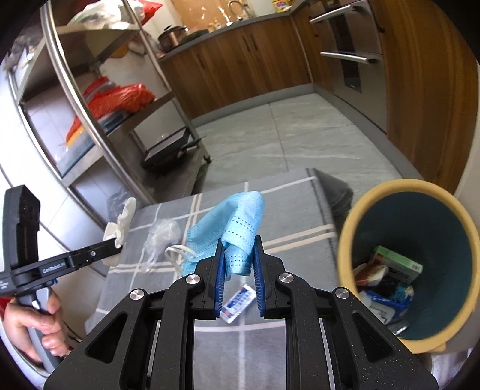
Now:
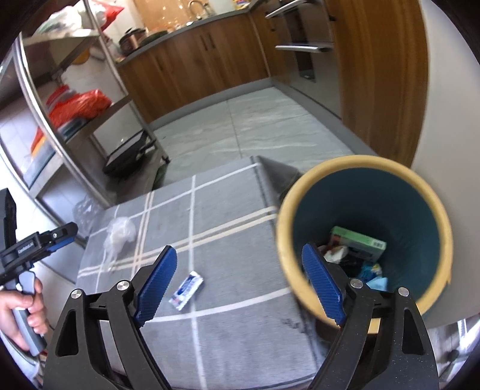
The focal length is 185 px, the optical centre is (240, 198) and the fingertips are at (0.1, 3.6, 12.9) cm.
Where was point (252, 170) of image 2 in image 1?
[309, 184]
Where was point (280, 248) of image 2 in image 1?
[342, 269]
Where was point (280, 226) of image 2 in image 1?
[342, 246]
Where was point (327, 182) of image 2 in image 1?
[384, 204]
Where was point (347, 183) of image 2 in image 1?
[399, 206]
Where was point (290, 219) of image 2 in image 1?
[352, 240]
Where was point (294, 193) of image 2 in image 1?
[356, 213]
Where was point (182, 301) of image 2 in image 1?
[233, 314]
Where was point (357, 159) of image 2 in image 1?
[412, 183]
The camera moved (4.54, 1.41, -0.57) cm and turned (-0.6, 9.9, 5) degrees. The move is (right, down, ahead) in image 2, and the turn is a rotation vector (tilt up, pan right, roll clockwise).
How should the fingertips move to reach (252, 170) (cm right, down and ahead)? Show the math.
In image 1: (309, 184)
Lens distortion: too large to triangulate
Depth by eye ≈ 35.5 cm
Right of the camera = (x − centre x) × depth / focal length = (252 − 240) × 35.5 / 185 = 2.3 cm
Down from the camera = (y − centre y) × depth / focal length = (170 − 198) × 35.5 / 185 = -5.4 cm
From the fingertips = (right, down, depth) − fingertips = (2.3, -5.4, 35.5) − (0.1, 3.6, 12.9) = (2.2, -9.0, 22.6) cm
Between the fingers? no
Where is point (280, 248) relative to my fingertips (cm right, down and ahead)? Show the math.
In image 1: (342, 269)
Lens distortion: too large to triangulate
Depth by eye ≈ 19.9 cm
Right of the camera ≈ 4.5 cm
Down from the camera ≈ 5.6 cm
From the fingertips = (right, down, depth) − fingertips = (4.5, 5.6, 19.9) − (0.1, 3.6, 12.9) = (4.4, 2.0, 7.0) cm
Between the fingers? no
